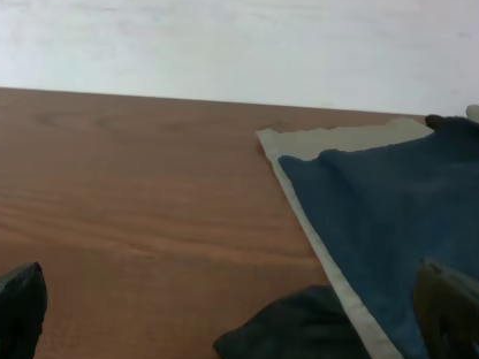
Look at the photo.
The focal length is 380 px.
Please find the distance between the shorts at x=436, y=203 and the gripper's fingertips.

Roughly 330 millimetres.

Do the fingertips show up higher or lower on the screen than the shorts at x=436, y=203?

Lower.

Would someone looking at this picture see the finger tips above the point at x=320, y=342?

Yes.

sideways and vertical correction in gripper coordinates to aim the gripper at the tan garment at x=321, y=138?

Right by 123 millimetres; down by 112 millimetres.

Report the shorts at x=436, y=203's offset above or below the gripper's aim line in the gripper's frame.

Down by 119 millimetres.

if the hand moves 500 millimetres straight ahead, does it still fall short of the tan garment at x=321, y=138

No.

